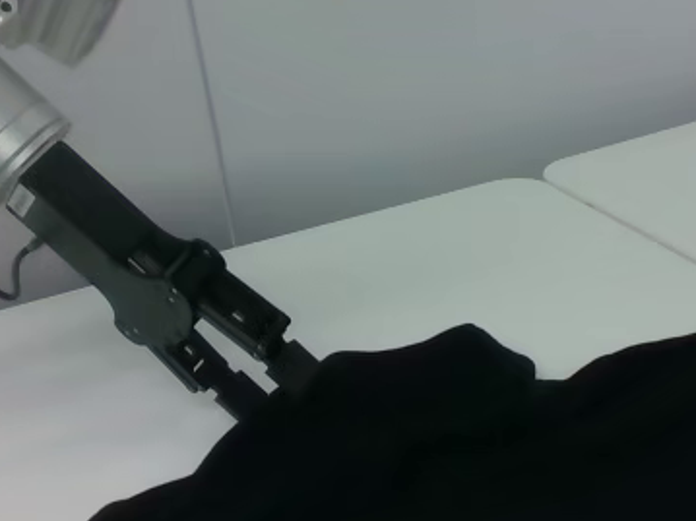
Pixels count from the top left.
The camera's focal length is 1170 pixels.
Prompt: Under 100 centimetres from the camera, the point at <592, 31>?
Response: yes

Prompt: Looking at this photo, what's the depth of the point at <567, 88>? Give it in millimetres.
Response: approximately 878 millimetres

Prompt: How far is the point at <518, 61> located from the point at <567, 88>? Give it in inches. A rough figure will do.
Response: approximately 2 inches

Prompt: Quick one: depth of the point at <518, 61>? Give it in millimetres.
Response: approximately 859 millimetres

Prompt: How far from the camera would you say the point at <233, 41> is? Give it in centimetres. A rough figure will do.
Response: approximately 80 centimetres

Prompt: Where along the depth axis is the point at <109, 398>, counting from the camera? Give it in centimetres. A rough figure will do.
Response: approximately 62 centimetres

